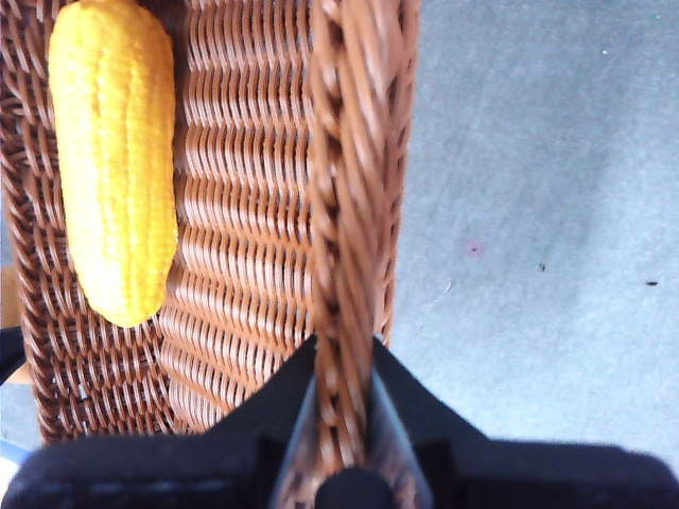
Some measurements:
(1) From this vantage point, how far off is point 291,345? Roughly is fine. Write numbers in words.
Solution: One hundred eighty-one millimetres
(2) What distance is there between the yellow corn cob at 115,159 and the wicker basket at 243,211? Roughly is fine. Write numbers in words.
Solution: Fifty-four millimetres
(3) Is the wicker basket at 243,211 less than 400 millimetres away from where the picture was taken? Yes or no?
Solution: Yes
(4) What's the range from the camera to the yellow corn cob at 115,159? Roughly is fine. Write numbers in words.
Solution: One hundred eighty-eight millimetres
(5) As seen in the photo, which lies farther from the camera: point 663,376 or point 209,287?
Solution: Point 663,376
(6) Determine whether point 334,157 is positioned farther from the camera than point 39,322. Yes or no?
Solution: No
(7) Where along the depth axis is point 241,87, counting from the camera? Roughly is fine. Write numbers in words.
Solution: One hundred eighty millimetres
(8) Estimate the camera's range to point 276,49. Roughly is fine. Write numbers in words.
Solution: One hundred sixty-eight millimetres
